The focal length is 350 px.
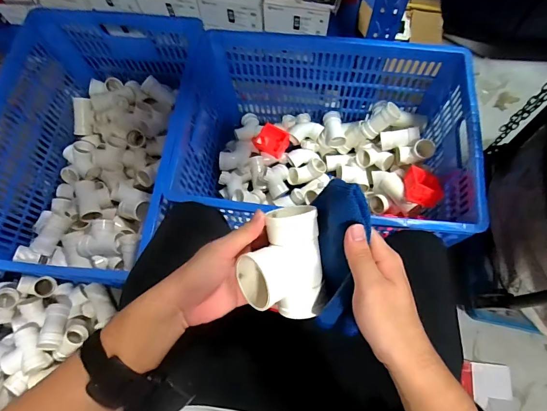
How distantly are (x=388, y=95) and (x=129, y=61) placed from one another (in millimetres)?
762

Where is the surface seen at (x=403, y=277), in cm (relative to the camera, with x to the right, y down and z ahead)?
(11.0, 6.1, 29.1)

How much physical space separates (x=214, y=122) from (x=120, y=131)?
0.317 m

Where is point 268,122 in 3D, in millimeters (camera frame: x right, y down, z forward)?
(-16, -273, 1136)

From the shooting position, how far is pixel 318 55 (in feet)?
2.865

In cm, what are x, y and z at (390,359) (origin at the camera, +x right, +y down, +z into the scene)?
(9.4, 12.3, 27.8)

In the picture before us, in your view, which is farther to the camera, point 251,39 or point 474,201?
point 251,39

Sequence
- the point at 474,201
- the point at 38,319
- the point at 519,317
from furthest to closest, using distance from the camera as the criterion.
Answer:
the point at 38,319 → the point at 519,317 → the point at 474,201

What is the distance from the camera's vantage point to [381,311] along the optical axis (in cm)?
27.6

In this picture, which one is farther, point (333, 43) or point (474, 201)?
point (333, 43)

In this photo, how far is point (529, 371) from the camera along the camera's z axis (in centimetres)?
94.2

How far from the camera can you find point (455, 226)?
0.673m

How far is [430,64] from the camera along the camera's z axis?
2.732 ft

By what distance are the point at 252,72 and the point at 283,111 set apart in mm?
216

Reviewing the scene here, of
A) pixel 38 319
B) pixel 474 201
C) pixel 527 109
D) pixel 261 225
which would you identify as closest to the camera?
pixel 261 225

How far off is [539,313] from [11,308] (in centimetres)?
133.6

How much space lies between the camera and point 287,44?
2.863 ft

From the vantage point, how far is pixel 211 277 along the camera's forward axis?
1.105 ft

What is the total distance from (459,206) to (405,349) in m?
0.610

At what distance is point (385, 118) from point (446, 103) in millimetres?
155

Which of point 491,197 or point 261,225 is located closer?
point 261,225

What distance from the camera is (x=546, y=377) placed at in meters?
0.903

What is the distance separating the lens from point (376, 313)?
278 mm
